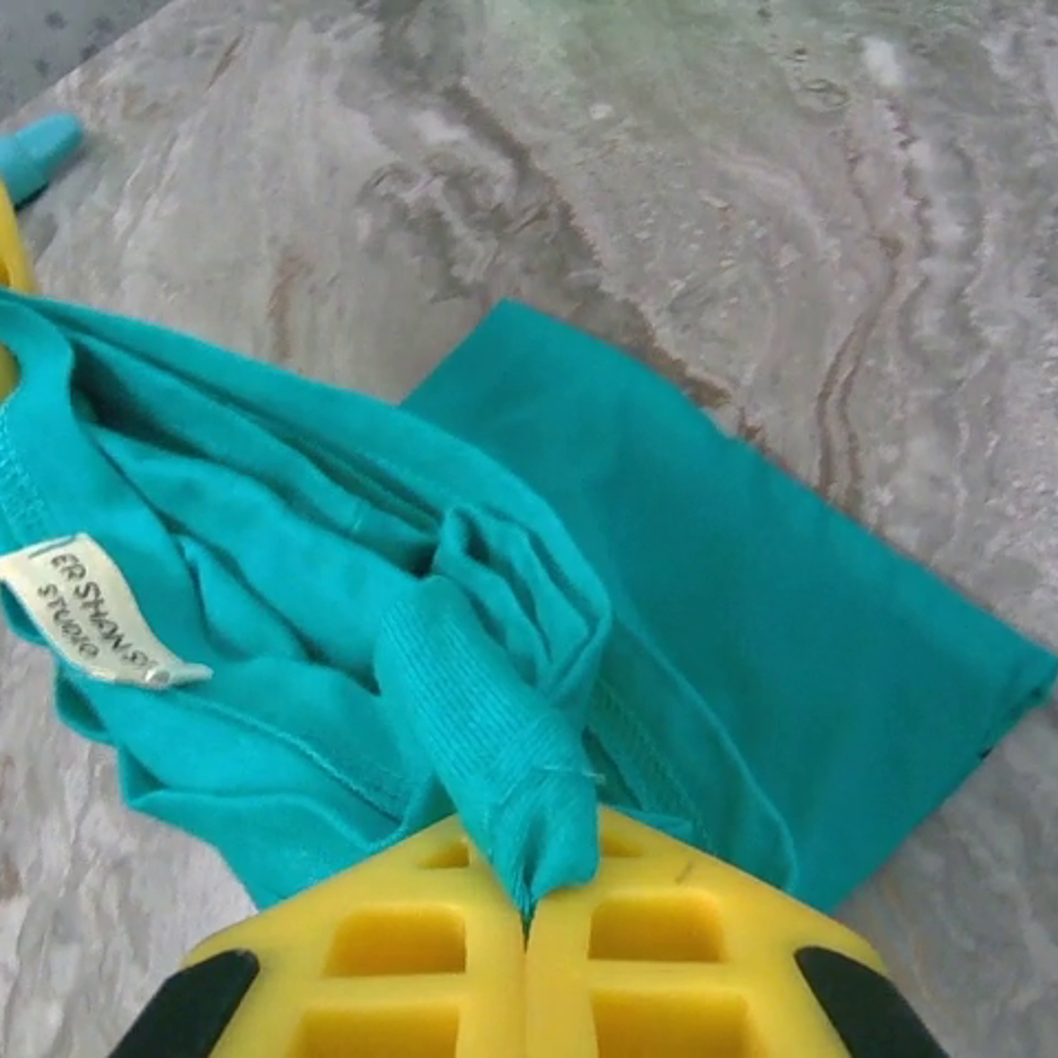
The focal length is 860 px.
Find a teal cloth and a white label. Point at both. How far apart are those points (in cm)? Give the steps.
Teal cloth: at (514, 596), depth ≈ 13.5 cm
White label: at (73, 589), depth ≈ 13.8 cm
Difference in the image plane ≈ 7.1 cm
Depth difference = 13.8 - 13.5 = 0.3 cm
Total distance = sqrt(difference in the image plane^2 + depth difference^2) = sqrt(7.1^2 + 0.3^2) = 7.1 cm
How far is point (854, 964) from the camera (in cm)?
6.1
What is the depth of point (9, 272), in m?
0.17
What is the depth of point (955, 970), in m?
0.19
